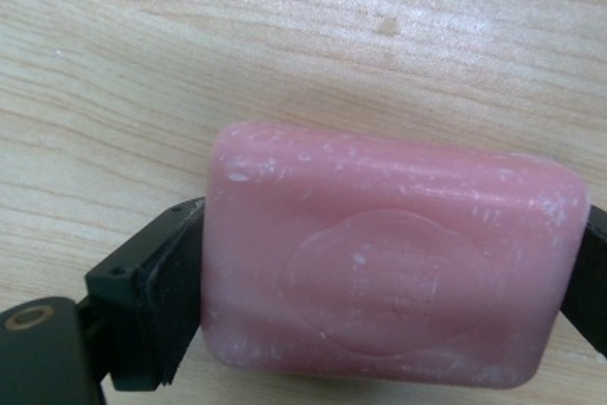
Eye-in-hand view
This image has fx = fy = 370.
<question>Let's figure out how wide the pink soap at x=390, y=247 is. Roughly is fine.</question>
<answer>5 centimeters</answer>
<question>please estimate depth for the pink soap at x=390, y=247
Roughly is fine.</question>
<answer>7 centimeters</answer>
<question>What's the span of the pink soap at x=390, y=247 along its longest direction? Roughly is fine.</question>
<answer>7 centimeters</answer>
